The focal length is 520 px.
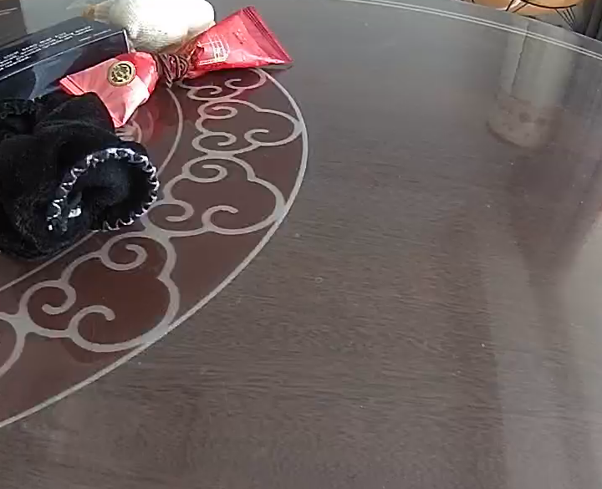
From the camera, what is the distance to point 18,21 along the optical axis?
398 mm

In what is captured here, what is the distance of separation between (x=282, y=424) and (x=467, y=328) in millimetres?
66

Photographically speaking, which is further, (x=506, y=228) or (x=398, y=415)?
(x=506, y=228)

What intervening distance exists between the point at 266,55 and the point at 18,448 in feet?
0.785

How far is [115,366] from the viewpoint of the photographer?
0.133 m

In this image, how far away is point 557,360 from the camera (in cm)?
14.5

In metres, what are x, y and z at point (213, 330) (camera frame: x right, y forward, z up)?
(-0.025, 0.144, -0.024)

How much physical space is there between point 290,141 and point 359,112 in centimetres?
4.7

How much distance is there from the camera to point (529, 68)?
340 mm

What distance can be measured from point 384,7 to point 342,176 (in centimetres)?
28.1

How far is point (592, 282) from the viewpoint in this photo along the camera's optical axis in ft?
0.571

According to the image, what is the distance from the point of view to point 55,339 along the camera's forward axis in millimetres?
138

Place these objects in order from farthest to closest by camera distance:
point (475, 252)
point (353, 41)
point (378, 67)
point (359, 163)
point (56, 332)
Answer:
point (353, 41), point (378, 67), point (359, 163), point (475, 252), point (56, 332)

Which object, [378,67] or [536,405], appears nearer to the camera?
[536,405]

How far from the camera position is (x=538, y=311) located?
0.160m

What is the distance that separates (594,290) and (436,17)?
0.320 m

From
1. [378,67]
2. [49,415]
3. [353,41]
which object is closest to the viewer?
[49,415]

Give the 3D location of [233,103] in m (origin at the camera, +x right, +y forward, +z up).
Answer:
(-0.032, 0.250, 0.072)

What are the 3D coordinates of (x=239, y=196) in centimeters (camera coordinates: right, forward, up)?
(-2.3, 19.2, 1.8)

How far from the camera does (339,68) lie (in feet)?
0.960

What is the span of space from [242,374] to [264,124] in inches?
5.36

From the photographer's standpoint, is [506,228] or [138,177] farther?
[506,228]

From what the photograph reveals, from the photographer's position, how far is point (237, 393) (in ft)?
0.426
